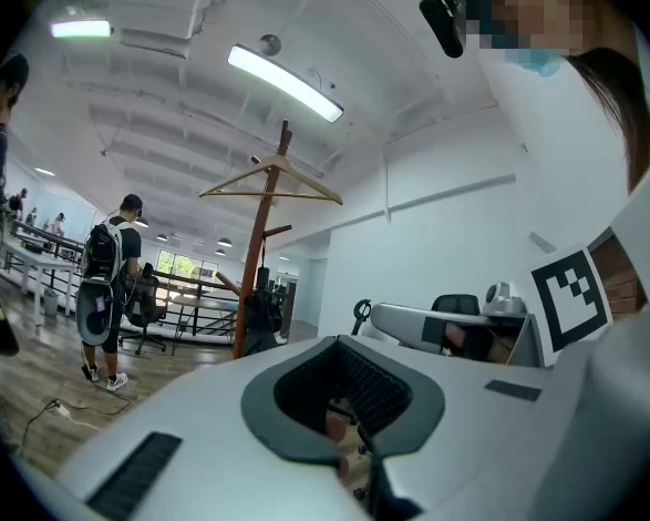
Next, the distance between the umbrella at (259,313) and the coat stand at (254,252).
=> 0.5 feet
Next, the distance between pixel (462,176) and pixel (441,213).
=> 1.3 feet
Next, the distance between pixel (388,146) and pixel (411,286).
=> 6.2 feet
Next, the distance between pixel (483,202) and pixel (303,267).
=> 12.4 feet
